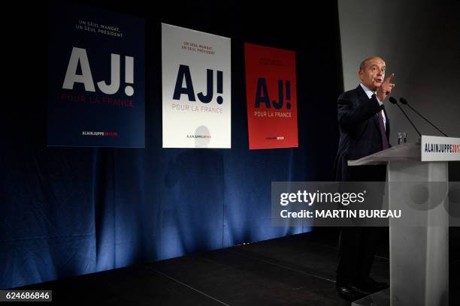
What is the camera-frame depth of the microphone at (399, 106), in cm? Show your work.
Edges: (389, 96), (421, 134)
Physical size across the view ≈ 26.0 cm
Size in the image = √((421 - 389)² + (134 - 96)²) = 50 px
Focal length ≈ 390 px
Depth = focal length × physical size / size in the image = 390 × 26.0 / 50 = 202.8 cm
